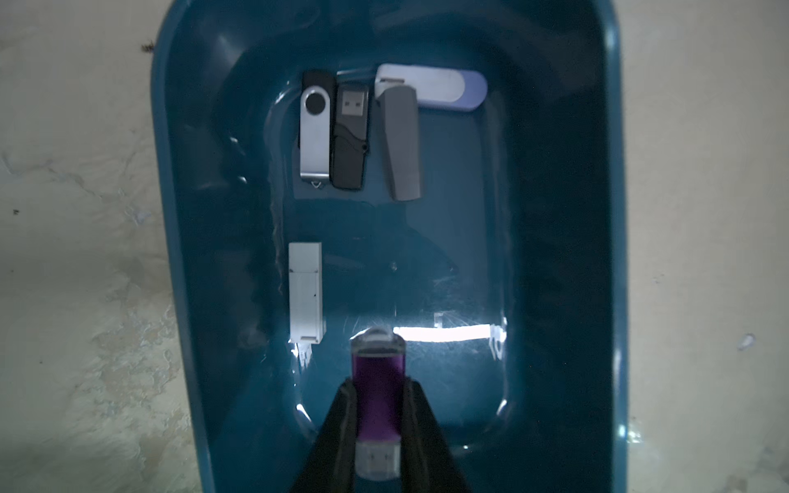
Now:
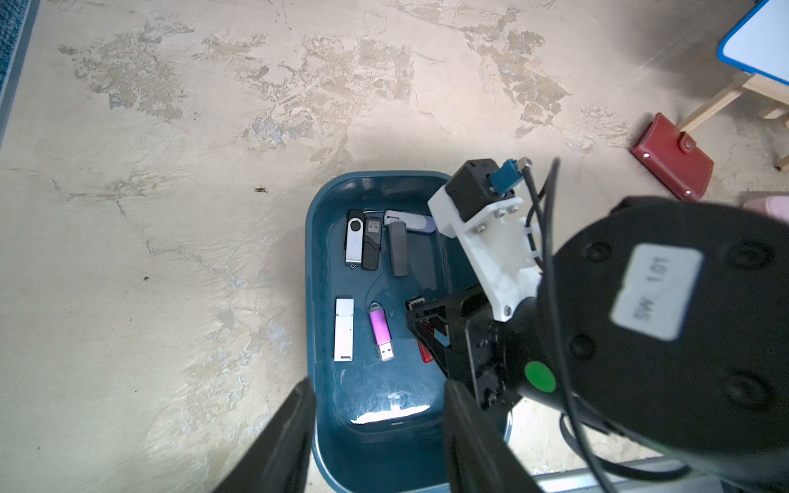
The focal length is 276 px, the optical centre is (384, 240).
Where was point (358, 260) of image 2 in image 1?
[323, 173]
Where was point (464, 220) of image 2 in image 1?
moved
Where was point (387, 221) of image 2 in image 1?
[380, 89]
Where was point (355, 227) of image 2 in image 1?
[315, 106]
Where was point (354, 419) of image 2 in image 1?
hidden
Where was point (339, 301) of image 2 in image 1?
[294, 247]
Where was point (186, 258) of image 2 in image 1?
[61, 178]
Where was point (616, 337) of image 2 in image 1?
moved
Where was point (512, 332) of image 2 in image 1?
moved
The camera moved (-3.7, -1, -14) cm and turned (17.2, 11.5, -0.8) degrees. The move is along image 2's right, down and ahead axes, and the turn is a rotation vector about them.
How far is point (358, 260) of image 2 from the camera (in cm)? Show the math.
In image 1: (323, 173)
Lens distortion: small
Without the rotation = (323, 173) rotated by (-17.2, -11.5, 0.8) degrees = (264, 255)
Shift in x = 264 − 358 = -94 px
Pixels from centre = 264 − 384 = -120 px
Depth = (focal length × move right − pixels from centre × move ahead) ÷ shift = (276 × (-3.7) − (-120) × (-14)) ÷ (-94) = (-1021.2 − 1680) ÷ (-94) = -2701.2 ÷ (-94) = 28.7 cm
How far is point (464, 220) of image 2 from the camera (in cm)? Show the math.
In image 1: it moved, so can't triangulate
Depth ≈ 17.7 cm
